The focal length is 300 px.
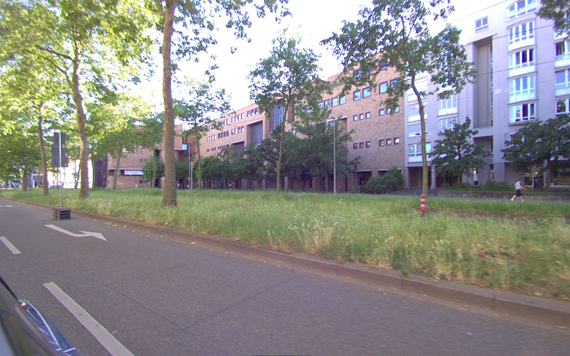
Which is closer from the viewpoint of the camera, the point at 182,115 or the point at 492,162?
the point at 182,115

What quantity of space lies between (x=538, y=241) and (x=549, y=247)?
693 mm

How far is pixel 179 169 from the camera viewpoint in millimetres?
52419

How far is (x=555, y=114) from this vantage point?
28.3 meters

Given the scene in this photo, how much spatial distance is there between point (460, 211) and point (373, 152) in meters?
32.3

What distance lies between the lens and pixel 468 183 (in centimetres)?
3425

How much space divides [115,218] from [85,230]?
143 cm

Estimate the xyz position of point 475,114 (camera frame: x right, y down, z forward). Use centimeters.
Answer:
(2279, -705, 3464)

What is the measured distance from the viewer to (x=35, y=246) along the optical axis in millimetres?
7478

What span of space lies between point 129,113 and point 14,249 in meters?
40.5

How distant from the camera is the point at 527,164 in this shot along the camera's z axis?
26446 millimetres

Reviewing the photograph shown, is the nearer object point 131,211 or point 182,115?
point 182,115

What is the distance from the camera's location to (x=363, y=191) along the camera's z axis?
1696 inches

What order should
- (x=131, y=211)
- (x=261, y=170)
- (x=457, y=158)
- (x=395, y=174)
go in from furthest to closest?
(x=261, y=170) → (x=395, y=174) → (x=457, y=158) → (x=131, y=211)

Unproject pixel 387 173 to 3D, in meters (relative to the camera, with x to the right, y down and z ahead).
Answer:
(15.32, -0.46, 42.55)

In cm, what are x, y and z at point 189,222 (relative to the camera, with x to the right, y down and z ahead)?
(-267, 129, 870)

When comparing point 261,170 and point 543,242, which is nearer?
point 543,242

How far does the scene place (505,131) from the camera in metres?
31.4

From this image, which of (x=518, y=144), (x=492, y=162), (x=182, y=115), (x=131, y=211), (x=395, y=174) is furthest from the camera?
(x=395, y=174)

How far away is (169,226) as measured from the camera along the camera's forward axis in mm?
9210

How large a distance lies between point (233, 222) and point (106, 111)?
147ft

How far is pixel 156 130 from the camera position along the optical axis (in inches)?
1477

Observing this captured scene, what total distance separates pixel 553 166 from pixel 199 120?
110 ft
